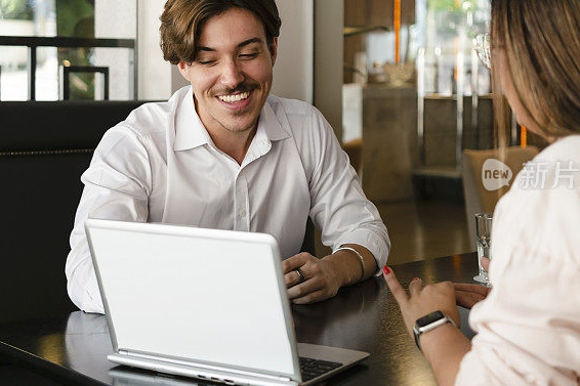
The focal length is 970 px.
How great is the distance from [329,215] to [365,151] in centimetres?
139

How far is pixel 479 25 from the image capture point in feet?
11.4

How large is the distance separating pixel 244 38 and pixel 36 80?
1.09m

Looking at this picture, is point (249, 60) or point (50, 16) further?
point (50, 16)

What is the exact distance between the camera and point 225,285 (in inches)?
48.8

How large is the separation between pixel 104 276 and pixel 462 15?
94.9 inches

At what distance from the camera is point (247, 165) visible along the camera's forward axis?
2237mm

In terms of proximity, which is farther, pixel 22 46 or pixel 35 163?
pixel 22 46

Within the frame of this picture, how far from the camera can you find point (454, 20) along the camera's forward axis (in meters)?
3.50

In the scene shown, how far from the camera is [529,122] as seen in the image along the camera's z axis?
1102 mm

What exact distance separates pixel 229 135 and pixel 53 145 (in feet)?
1.78

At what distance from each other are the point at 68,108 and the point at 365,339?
134 centimetres

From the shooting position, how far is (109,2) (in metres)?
3.19

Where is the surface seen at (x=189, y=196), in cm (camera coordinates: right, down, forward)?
(-22, 1, 216)

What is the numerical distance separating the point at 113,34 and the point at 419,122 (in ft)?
3.91

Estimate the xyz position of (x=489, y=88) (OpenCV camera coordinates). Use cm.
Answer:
(72, -38, 350)

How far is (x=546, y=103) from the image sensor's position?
1057 millimetres

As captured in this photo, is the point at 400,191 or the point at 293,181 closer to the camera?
the point at 293,181

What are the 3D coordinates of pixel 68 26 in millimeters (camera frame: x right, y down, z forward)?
(-698, -526, 3062)

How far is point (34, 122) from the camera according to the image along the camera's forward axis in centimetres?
246

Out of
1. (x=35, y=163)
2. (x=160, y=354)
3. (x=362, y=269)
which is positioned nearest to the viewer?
(x=160, y=354)

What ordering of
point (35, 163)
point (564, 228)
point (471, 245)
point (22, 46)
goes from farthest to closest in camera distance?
point (471, 245)
point (22, 46)
point (35, 163)
point (564, 228)

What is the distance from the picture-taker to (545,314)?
959 mm
